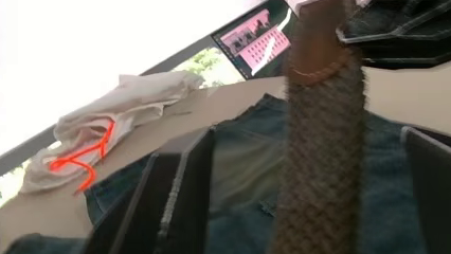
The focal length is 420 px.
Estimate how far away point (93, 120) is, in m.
0.641
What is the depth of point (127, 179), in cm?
47.5
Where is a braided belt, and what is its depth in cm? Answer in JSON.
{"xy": [309, 232], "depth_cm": 10.8}
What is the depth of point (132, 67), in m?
0.952
